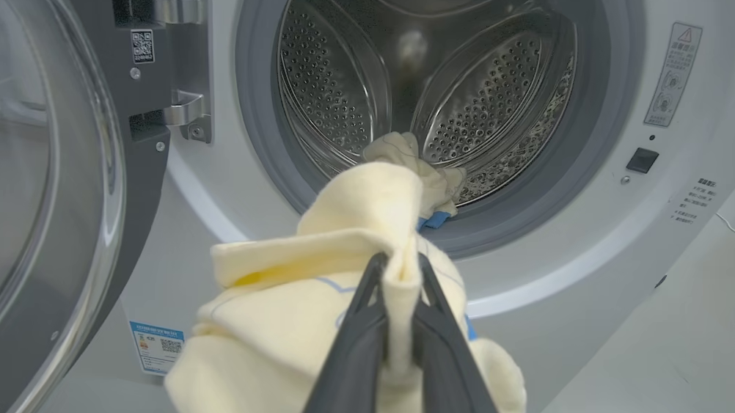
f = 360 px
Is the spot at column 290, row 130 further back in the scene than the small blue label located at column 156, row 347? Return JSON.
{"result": false}
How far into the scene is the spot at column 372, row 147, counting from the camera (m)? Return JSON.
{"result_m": 0.42}
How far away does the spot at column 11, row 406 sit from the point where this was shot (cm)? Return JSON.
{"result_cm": 18}
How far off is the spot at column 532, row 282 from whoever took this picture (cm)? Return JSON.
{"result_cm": 39}
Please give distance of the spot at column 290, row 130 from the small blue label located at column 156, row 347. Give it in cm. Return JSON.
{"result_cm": 35}
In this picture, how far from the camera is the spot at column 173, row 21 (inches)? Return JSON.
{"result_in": 10}
